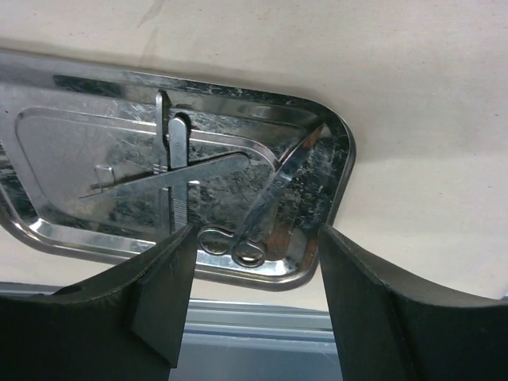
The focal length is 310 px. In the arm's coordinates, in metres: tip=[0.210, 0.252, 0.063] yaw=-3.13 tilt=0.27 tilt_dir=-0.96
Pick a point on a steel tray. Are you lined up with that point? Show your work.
Steel tray: at (75, 118)
Where the gripper would land: (271, 174)
Gap right in the image ≈ -0.118 m
Gap up in the image ≈ 0.030 m
Image right, in the arm's axes = (cos(yaw), sin(yaw)) = (cos(-3.13), sin(-3.13)) = (-1.000, -0.012)
Image up, in the arm's axes = (-sin(yaw), cos(yaw)) = (0.012, -1.000)
Move = gap right × image right + gap up × image up = -0.118 × (-1.000, -0.012) + 0.030 × (0.012, -1.000) = (0.118, -0.029) m
Goal = tip + move = (0.210, 0.252) + (0.118, -0.029) = (0.328, 0.223) m
Length of the move = √(0.118² + (-0.029)²) = 0.122 m
Lined up (within 0.02 m)? 0.122 ≥ 0.02, so no
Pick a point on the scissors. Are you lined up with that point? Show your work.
Scissors: at (248, 253)
Where the gripper would land: (271, 174)
Gap right in the image ≈ -0.017 m
Gap up in the image ≈ -0.075 m
Image right, in the arm's axes = (cos(yaw), sin(yaw)) = (cos(-3.13), sin(-3.13)) = (-1.000, -0.012)
Image up, in the arm's axes = (-sin(yaw), cos(yaw)) = (0.012, -1.000)
Move = gap right × image right + gap up × image up = -0.017 × (-1.000, -0.012) + (-0.075) × (0.012, -1.000) = (0.016, 0.075) m
Goal = tip + move = (0.210, 0.252) + (0.016, 0.075) = (0.226, 0.327) m
Length of the move = √(0.016² + 0.075²) = 0.077 m
Lined up (within 0.02 m)? 0.077 ≥ 0.02, so no
